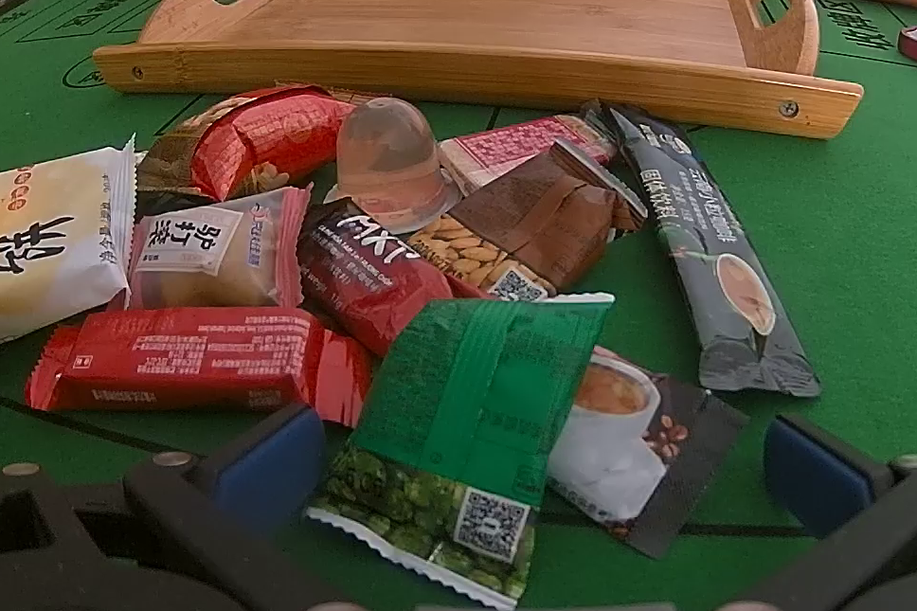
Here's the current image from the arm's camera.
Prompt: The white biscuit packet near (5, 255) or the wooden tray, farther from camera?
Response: the wooden tray

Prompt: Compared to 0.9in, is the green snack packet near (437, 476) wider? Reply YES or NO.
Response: YES

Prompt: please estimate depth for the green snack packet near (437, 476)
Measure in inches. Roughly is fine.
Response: approximately 5in

